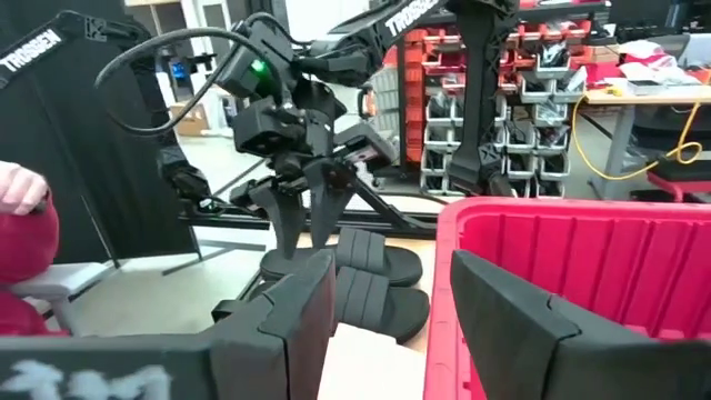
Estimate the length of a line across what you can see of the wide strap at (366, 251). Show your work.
Physical span ≈ 7.4 cm
Opposite edges: (338, 245), (385, 255)
Span in pixels = √((385 − 338)² + (255 − 245)²) = 48 px
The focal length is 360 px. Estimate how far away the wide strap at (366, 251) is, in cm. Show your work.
Distance = focal length × physical span / span in pixels = 360 × 7.4 / 48 = 55.5 cm
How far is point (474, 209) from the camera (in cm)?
35.7
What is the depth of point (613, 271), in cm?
34.5
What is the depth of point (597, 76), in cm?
203.4
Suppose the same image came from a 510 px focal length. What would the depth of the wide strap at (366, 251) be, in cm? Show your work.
Distance = focal length × physical span / span in pixels = 510 × 7.4 / 48 = 78.6 cm
